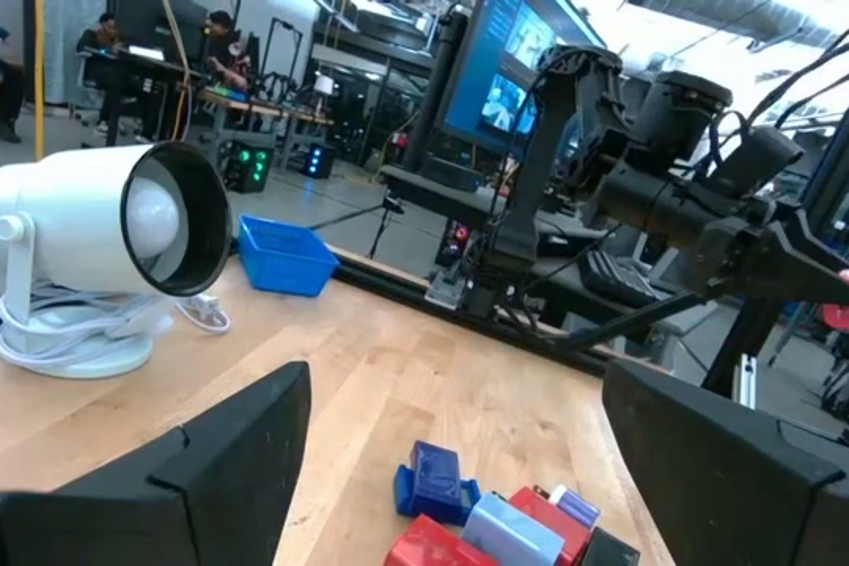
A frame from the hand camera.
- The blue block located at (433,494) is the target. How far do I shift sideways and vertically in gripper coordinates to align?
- 0.6 cm to the right, 18.7 cm down
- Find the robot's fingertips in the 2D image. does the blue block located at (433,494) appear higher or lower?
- lower
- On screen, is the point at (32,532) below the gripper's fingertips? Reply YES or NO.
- YES
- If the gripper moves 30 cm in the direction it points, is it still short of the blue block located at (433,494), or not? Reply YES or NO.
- NO
